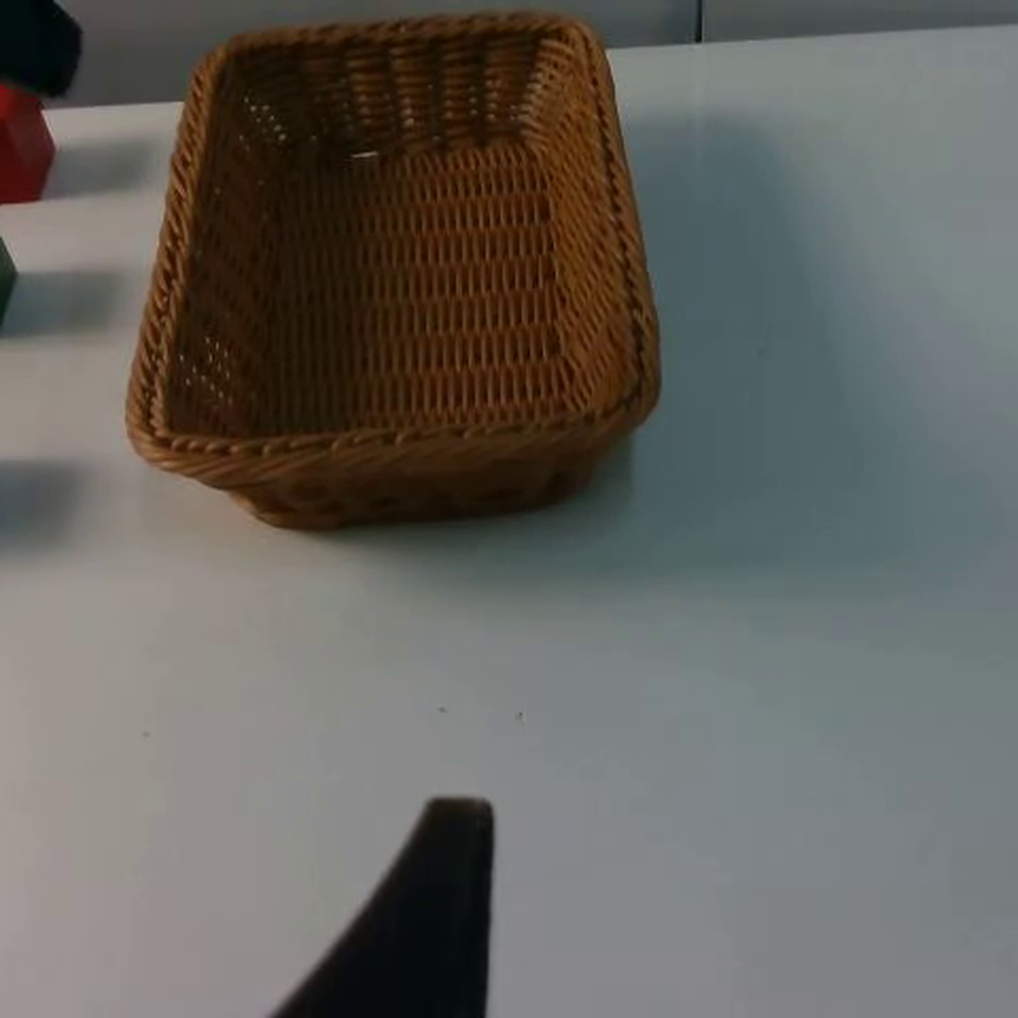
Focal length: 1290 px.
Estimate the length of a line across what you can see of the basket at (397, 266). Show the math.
Actual size ≈ 19.6 cm
Opposite edges: (148, 292), (645, 252)
Apparent size = √((645 − 148)² + (292 − 252)²) = 499 px
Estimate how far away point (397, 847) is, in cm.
42.2
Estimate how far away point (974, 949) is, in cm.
39.0
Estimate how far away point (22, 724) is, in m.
0.462
